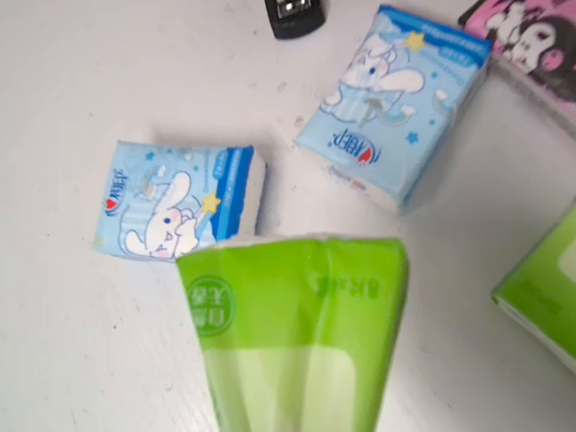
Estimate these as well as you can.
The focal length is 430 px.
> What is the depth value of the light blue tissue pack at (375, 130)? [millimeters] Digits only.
176
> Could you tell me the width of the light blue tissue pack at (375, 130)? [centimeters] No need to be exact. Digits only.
5
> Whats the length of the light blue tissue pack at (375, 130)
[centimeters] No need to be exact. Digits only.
7
